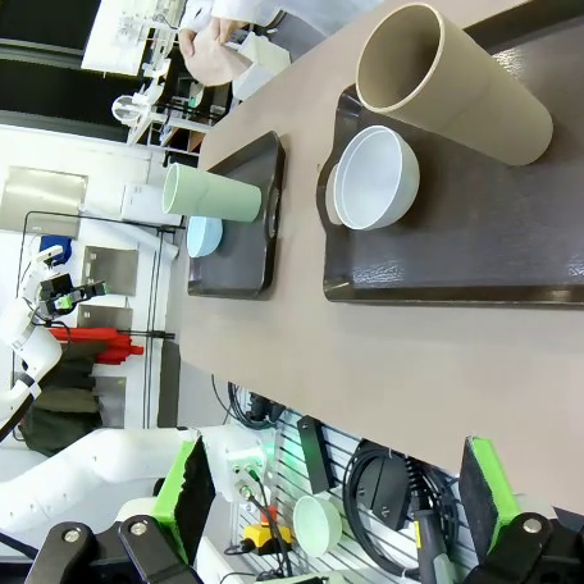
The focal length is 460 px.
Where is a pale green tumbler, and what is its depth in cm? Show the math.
Location: (192, 192)
Edges: (209, 216), (215, 174)
Apparent size = √((215 − 209)² + (216 − 174)²) = 42 px
Real size ≈ 7.1 cm
Depth = focal length × real size ÷ apparent size = 460 × 7.1 ÷ 42 = 77.8 cm
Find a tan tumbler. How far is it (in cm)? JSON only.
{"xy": [474, 96], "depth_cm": 27.8}
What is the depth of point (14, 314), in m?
0.893
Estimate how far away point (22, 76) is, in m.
3.111
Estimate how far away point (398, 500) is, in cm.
66.0
